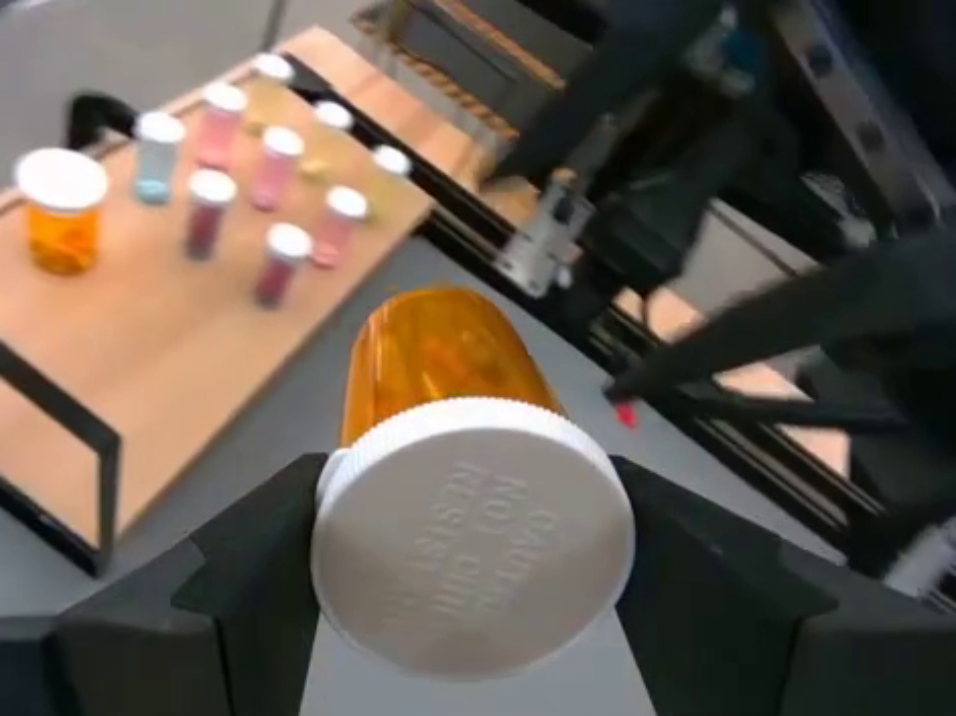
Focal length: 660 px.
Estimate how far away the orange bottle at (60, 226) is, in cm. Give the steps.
Actual size ≈ 7.4 cm
Edges: (60, 149), (60, 272)
Size in the image = 272 - 149 = 123 px
Distance = focal length * actual size / size in the image = 660 * 7.4 / 123 = 39.7 cm
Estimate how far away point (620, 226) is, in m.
0.533
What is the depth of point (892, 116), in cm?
13.7
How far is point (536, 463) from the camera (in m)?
0.083
